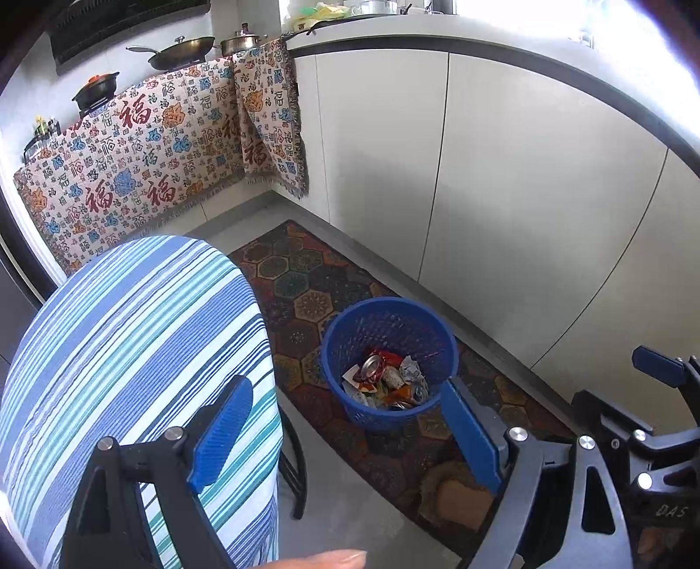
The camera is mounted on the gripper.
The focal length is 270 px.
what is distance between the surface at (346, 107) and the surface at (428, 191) Between the surface at (346, 107) and the surface at (428, 191), the distance is 31.6 centimeters.
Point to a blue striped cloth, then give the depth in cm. (131, 350), 24.7 centimeters
